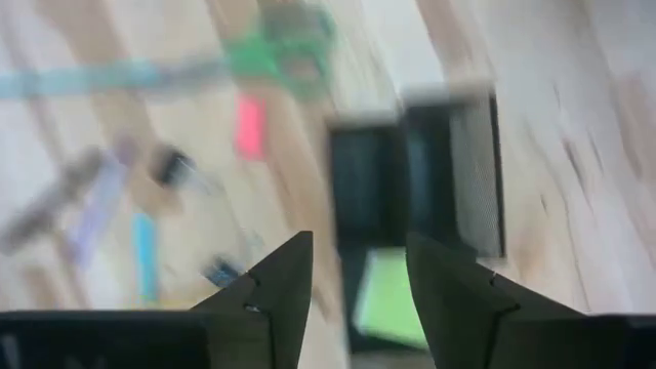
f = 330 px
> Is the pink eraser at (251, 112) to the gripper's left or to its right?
left
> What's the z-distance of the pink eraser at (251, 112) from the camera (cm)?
30.1 centimeters
